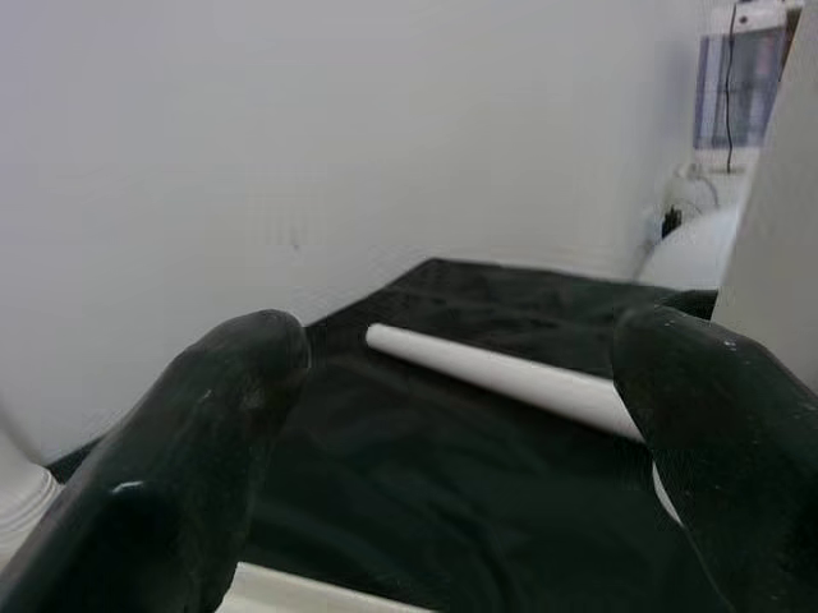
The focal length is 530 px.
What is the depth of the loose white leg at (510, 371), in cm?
48.8
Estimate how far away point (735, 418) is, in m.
0.07
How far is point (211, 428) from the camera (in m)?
0.06
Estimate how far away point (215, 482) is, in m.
0.06
